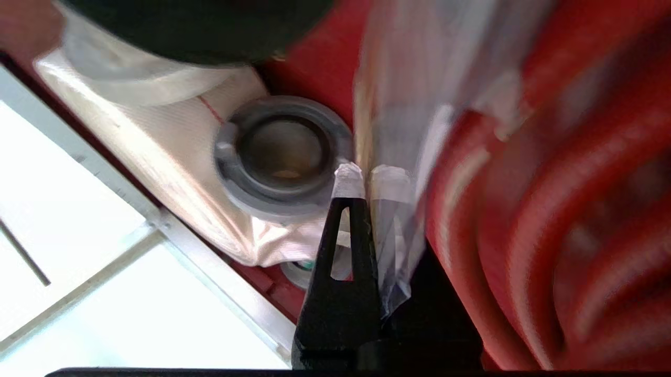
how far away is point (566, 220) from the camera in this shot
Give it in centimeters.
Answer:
11.6 cm from the camera.
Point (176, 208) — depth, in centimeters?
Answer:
That's 44.8 cm.
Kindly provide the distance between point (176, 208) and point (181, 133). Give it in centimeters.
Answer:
Just about 23.1 cm.
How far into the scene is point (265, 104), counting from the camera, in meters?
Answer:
About 0.275 m from the camera.
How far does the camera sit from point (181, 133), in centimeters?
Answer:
25.0 cm or so.
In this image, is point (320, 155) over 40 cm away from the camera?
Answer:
no
